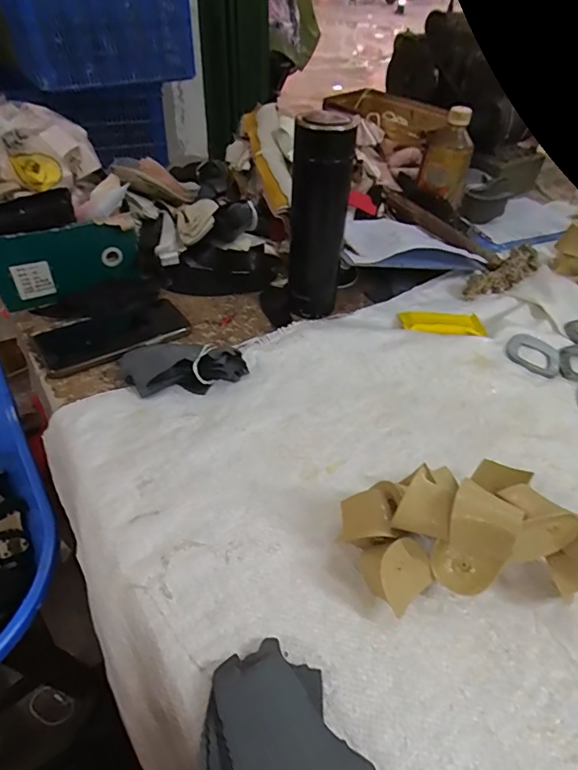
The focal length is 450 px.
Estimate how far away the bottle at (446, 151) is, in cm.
71.8
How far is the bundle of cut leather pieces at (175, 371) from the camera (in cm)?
47.4
